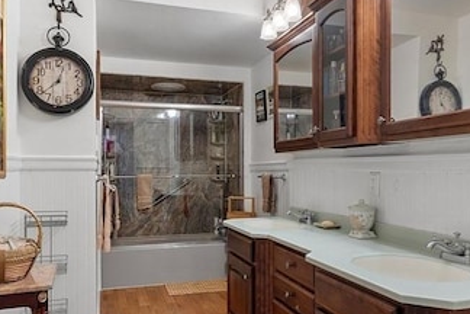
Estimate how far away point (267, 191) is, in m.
3.55
